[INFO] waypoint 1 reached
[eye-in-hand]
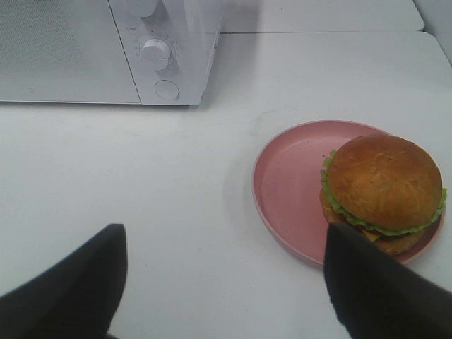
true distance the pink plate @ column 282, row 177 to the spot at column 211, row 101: 7.6 inches
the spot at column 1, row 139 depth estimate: 21.4 inches
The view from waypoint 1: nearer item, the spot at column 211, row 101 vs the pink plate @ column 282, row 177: The pink plate @ column 282, row 177
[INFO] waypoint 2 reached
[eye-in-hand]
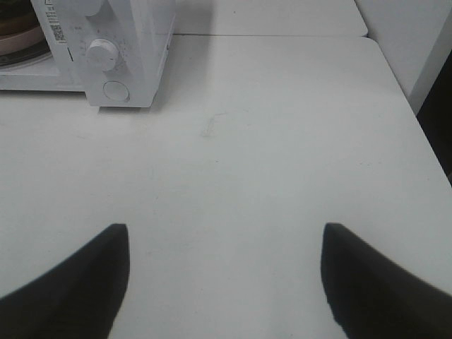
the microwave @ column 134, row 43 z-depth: 17.8 inches
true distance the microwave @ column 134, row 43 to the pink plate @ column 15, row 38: 8.6 inches
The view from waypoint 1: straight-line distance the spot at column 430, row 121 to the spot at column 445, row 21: 9.0 inches
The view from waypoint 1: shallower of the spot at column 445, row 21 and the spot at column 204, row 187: The spot at column 204, row 187
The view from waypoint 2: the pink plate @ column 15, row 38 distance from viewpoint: 21.0 inches
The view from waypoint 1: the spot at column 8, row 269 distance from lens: 15.6 inches
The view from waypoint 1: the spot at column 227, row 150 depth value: 19.5 inches
